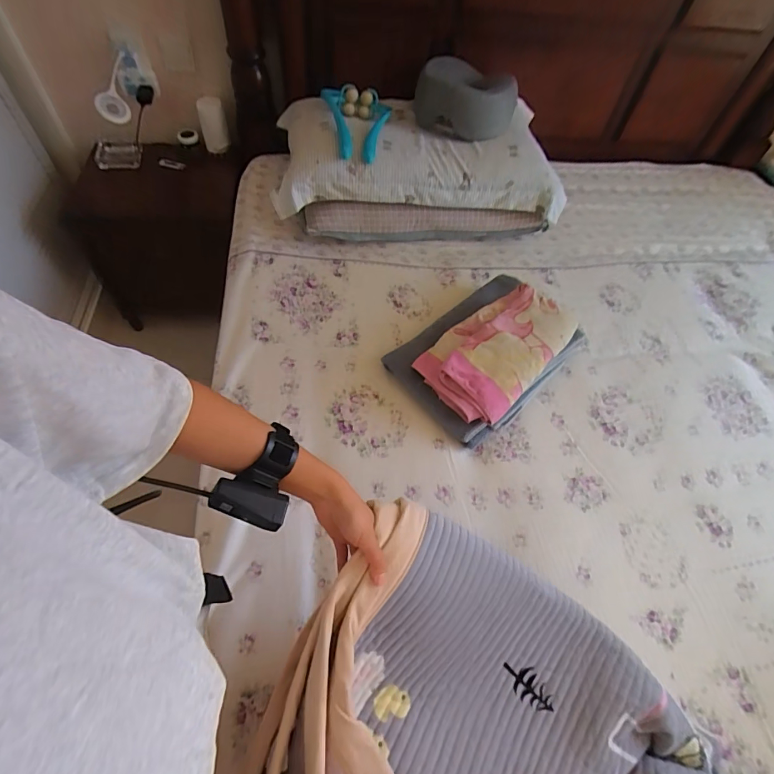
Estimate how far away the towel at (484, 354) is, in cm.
91.1
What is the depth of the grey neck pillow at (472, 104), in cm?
114.2
